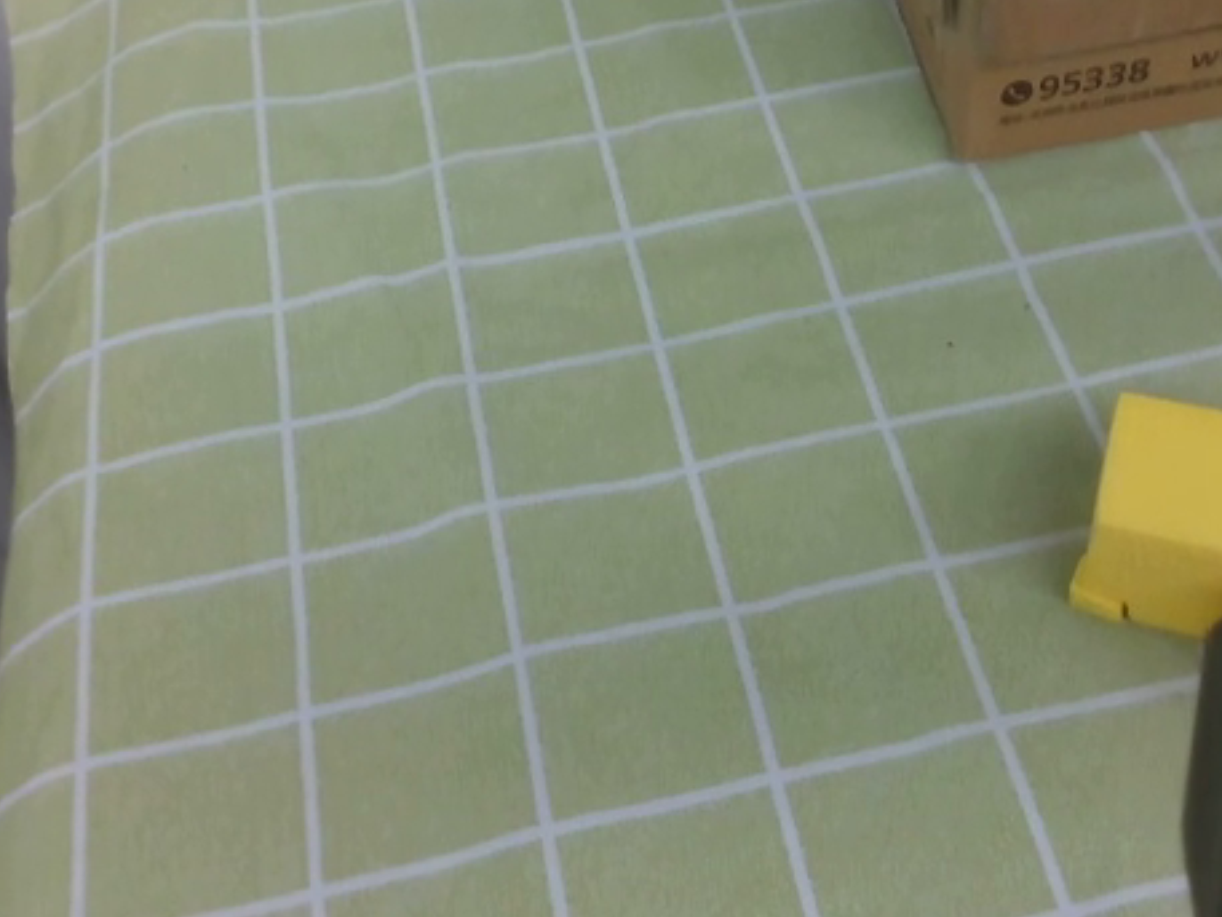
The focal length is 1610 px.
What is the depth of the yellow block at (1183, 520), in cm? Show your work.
Actual size ≈ 4.9 cm
Edge pixels: (1161, 626), (1206, 411)
Apparent size = √((1206 − 1161)² + (626 − 411)²) = 220 px
Distance = focal length × actual size ÷ apparent size = 1610 × 4.9 ÷ 220 = 35.9 cm
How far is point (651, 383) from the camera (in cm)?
42.5
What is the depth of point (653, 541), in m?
0.39
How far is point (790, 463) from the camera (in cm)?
40.6
